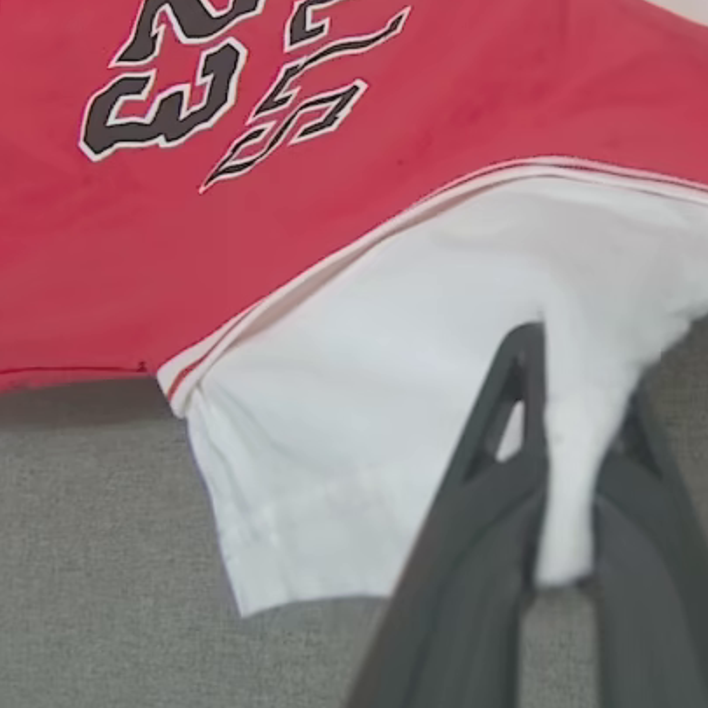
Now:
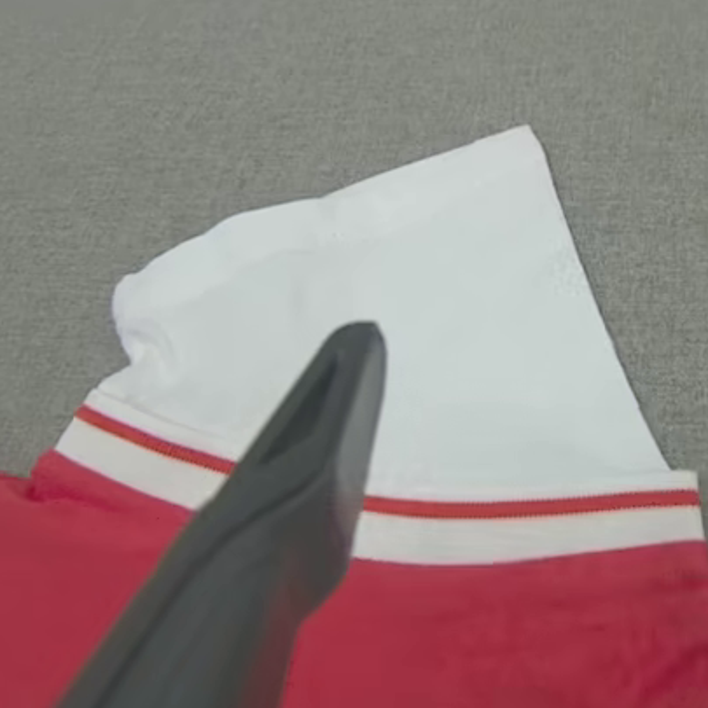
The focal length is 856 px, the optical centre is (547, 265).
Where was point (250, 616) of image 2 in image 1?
on the gripper
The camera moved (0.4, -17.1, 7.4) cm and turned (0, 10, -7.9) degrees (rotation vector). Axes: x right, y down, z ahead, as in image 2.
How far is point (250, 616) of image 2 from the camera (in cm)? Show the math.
Same point in image 1: it moves with the camera, so can't triangulate
Estimated depth ≈ 6.7 cm
